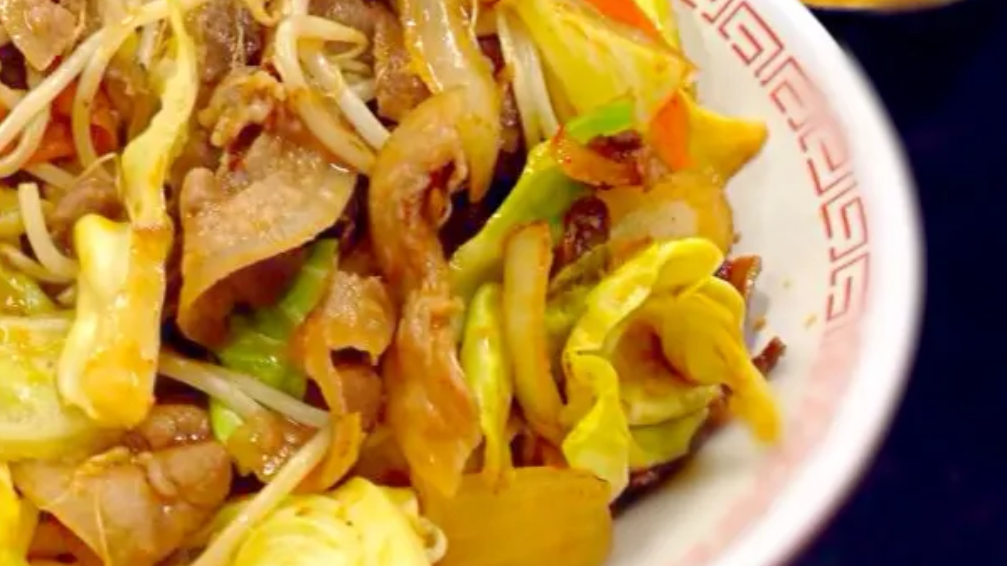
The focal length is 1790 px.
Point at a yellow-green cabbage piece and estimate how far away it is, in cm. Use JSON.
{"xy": [130, 265], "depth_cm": 29.9}
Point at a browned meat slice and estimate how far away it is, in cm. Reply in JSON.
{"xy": [423, 293], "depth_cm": 30.5}
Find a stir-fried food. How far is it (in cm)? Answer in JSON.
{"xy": [169, 270], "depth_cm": 30.8}
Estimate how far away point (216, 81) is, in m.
0.320
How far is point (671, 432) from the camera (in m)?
0.317
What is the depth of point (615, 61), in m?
0.320
